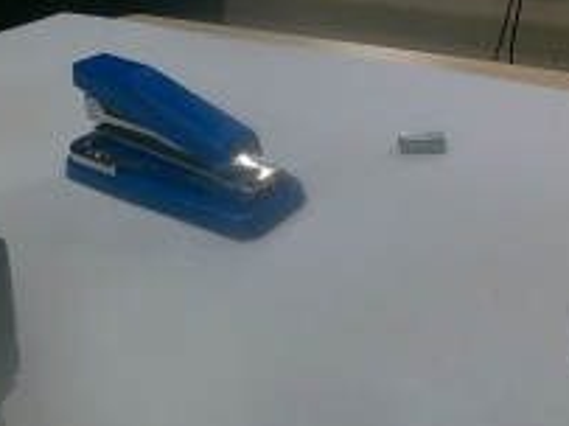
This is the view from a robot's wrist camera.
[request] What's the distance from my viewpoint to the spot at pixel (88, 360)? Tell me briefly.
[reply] 8.2 inches from the camera.
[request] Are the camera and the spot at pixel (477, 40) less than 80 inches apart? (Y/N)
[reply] Y
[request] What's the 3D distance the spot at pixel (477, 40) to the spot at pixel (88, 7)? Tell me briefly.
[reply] Estimated: 36.2 inches.
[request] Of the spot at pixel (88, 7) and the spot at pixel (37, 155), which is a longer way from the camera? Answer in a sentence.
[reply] The spot at pixel (88, 7) is more distant.
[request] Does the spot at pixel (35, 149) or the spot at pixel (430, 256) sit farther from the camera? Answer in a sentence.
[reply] The spot at pixel (35, 149) is the more distant one.
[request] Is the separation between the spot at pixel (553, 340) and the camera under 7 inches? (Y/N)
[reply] N
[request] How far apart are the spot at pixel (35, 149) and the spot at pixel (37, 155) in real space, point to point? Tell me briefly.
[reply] Looks like 0.4 inches.
